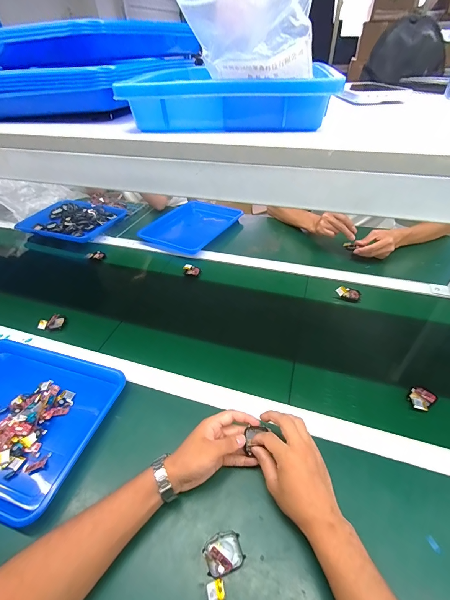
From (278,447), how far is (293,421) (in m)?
0.045

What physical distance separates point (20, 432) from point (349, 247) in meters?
0.855

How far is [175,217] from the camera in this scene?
1033mm

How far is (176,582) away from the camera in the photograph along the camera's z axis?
352 millimetres

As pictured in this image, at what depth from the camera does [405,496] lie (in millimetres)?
409

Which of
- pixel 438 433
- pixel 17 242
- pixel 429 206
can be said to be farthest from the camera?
pixel 17 242

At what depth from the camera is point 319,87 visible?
26.0cm

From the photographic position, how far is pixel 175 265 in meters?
0.826

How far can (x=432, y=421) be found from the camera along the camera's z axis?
484mm

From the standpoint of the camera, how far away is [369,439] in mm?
466

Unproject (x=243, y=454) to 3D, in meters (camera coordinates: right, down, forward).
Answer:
(0.027, 0.231, 0.433)

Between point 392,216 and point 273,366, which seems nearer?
point 392,216

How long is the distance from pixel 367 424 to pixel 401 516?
0.126 m

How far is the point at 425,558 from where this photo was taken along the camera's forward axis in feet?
1.183

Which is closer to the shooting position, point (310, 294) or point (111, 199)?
point (310, 294)

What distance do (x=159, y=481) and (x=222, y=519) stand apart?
0.343 ft

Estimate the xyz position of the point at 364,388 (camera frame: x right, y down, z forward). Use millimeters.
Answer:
(256, 161, 530)

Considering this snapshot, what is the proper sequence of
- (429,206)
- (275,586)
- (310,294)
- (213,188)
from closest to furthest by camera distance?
1. (429,206)
2. (213,188)
3. (275,586)
4. (310,294)

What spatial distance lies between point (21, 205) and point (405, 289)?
52.38 inches

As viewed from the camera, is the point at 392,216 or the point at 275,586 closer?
the point at 392,216

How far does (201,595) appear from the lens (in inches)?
13.43

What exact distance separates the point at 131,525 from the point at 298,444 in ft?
0.757

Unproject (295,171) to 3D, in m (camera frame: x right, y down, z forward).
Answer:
(0.065, -0.118, 0.265)
